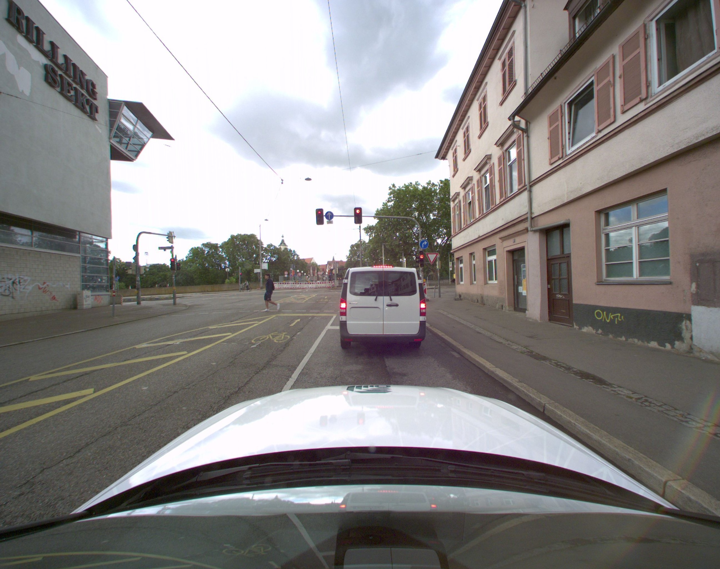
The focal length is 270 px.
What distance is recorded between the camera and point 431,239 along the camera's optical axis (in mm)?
44093

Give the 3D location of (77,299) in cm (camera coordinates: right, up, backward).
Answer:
(-1758, -101, -1647)

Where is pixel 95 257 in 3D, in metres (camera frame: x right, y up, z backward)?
(-18.23, 1.69, -18.25)

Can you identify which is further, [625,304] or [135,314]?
[135,314]

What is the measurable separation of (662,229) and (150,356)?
10.8m

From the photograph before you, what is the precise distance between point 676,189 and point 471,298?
11.1m

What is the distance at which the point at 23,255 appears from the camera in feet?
44.1

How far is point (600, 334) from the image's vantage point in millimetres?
6722

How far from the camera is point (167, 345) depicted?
21.7 feet

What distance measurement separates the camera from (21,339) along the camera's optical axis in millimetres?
8449

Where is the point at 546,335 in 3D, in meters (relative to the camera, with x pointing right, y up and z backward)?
(4.72, -1.34, -7.00)

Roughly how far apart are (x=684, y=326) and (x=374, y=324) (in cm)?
573

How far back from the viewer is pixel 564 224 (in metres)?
8.13

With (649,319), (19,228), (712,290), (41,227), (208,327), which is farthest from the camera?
(41,227)

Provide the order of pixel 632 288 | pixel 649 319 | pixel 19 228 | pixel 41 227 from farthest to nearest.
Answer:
pixel 41 227, pixel 19 228, pixel 632 288, pixel 649 319

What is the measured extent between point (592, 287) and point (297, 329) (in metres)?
8.33

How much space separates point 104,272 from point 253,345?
22.4 meters

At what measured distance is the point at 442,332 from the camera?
24.7 ft

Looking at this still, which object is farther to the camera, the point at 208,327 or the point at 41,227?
the point at 41,227

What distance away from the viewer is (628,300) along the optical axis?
6.04 meters

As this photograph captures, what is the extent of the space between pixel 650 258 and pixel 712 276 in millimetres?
1231

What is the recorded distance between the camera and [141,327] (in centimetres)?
997

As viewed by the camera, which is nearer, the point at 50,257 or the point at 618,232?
the point at 618,232
